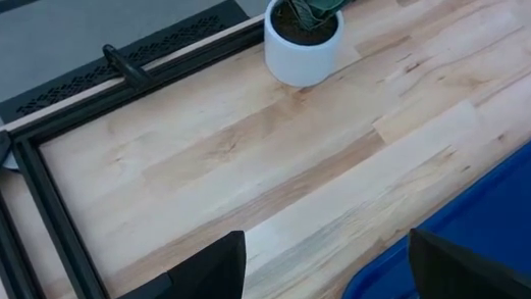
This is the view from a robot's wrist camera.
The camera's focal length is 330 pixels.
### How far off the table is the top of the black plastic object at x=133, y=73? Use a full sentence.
Measured up from the table, the highest point of the black plastic object at x=133, y=73 is at 4 cm.

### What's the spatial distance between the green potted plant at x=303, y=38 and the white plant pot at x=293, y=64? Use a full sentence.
The 3D distance between the green potted plant at x=303, y=38 and the white plant pot at x=293, y=64 comes to 3 cm.

